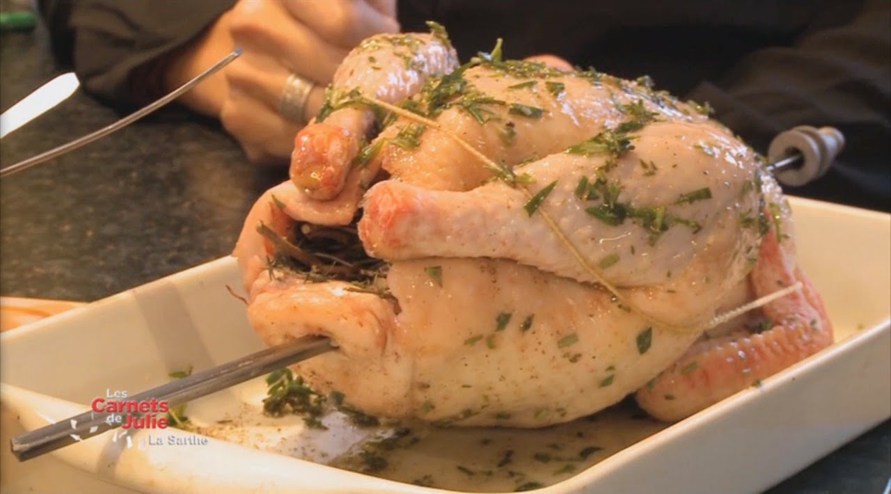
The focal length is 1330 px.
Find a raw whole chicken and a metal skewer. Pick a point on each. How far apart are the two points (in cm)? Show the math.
Raw whole chicken: at (524, 245), depth ≈ 55.2 cm
Metal skewer: at (170, 395), depth ≈ 52.9 cm
Gap in the image plane ≈ 15.4 cm
Depth gap = 55.2 - 52.9 = 2.3 cm
Straight-line distance = √(gap in the image plane² + depth gap²) = √(15.4² + 2.3²) = 15.6 cm
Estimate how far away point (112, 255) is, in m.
0.809
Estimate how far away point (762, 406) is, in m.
0.556
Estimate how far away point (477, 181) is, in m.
0.569
